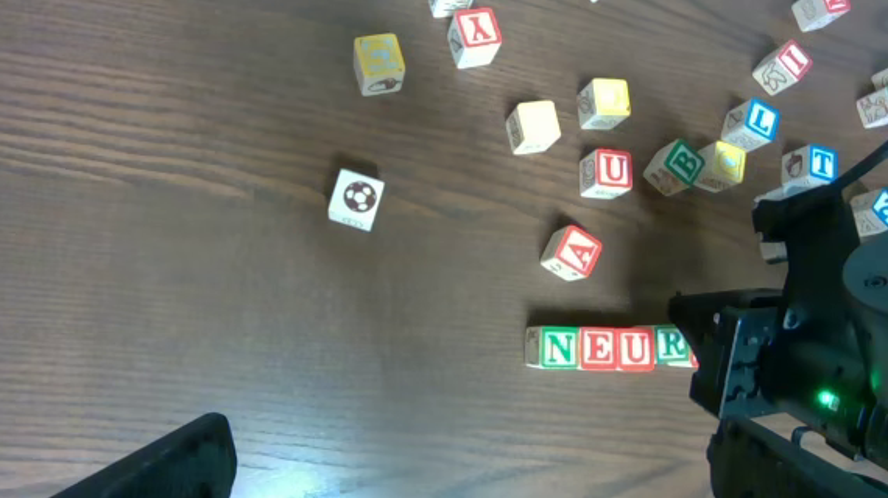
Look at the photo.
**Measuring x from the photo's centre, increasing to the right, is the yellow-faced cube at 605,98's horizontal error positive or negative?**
Positive.

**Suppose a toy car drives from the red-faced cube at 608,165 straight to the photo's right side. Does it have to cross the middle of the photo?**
No.

